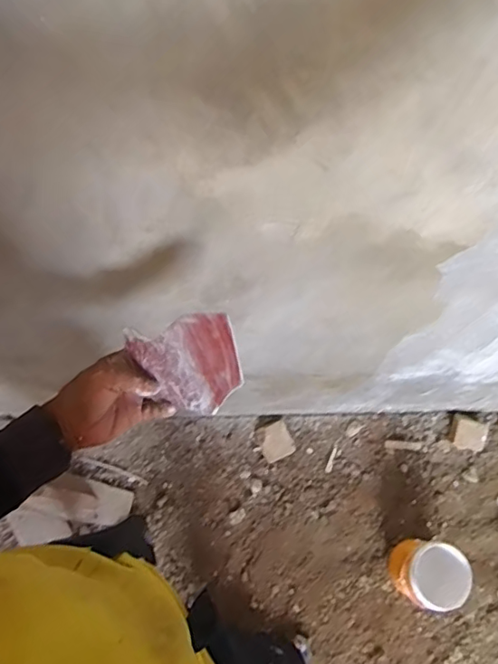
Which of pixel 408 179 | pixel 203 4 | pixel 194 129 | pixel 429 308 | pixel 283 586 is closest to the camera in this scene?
pixel 203 4

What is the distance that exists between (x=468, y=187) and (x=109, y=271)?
0.40 m

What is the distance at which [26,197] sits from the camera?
0.49 meters

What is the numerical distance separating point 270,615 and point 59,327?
3.162ft

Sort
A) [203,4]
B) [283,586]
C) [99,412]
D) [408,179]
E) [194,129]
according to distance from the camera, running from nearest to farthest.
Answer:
[203,4]
[194,129]
[408,179]
[99,412]
[283,586]

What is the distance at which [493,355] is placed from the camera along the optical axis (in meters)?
1.02

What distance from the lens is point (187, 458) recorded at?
4.785 feet

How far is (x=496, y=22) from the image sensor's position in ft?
1.10

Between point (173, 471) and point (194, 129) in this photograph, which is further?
point (173, 471)

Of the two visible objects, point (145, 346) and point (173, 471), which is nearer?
point (145, 346)

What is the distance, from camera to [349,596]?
138.8cm

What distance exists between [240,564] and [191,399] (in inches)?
37.98

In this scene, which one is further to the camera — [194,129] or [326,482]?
[326,482]

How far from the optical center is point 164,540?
137.8cm

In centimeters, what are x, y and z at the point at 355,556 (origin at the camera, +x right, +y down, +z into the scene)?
(28.7, 60.7, 143.1)

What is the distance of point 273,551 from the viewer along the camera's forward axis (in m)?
1.40

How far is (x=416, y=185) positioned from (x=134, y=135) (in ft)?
0.85

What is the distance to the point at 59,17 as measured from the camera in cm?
31.5

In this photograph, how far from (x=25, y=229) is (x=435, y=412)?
1311mm

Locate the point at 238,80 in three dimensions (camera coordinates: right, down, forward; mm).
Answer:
(-7, -176, 370)

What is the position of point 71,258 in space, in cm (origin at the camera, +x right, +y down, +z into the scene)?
(-20.0, -8.4, 60.0)

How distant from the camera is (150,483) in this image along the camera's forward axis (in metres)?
1.42

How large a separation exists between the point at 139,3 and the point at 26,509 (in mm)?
1258
